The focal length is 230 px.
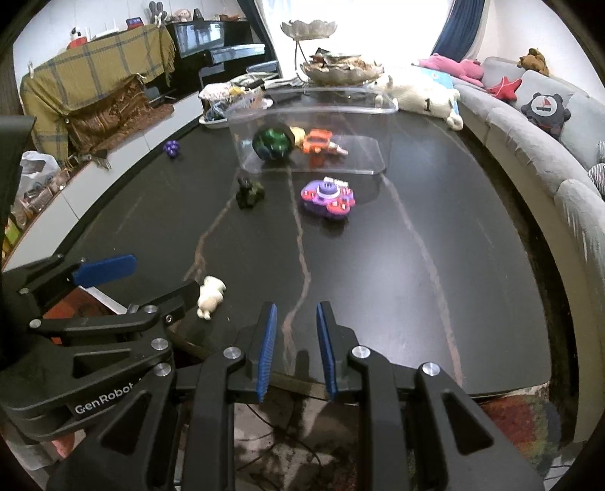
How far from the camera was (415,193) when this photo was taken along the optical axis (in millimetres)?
265

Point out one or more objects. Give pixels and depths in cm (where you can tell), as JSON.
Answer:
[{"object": "green ball", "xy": [272, 143], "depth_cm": 29.7}, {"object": "orange toy", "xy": [320, 140], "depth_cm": 27.6}, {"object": "purple toy", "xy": [328, 198], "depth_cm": 23.8}, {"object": "dark green toy", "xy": [249, 193], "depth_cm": 25.7}, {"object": "purple cluster ball", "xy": [172, 148], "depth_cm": 41.9}, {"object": "clear bin", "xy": [362, 159]}]

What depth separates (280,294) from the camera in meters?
0.191

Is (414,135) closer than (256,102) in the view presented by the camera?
No

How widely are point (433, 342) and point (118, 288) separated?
32.2cm

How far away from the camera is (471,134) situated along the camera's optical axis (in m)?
1.138

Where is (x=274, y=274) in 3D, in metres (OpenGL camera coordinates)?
(-0.019, -0.025, -0.206)

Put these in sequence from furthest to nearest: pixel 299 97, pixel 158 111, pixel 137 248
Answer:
pixel 158 111
pixel 299 97
pixel 137 248

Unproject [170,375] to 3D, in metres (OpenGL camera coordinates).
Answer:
(-0.042, -0.043, -0.060)

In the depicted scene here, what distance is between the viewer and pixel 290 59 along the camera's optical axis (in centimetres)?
209.6

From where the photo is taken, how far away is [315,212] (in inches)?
9.77

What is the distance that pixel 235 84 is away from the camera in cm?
57.5

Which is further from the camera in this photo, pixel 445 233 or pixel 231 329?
pixel 445 233

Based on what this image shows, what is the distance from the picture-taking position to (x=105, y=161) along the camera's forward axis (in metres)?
0.880

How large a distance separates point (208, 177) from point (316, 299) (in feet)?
0.882

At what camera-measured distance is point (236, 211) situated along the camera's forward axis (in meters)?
0.273

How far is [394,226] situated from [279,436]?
500 mm

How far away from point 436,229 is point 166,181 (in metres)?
0.421
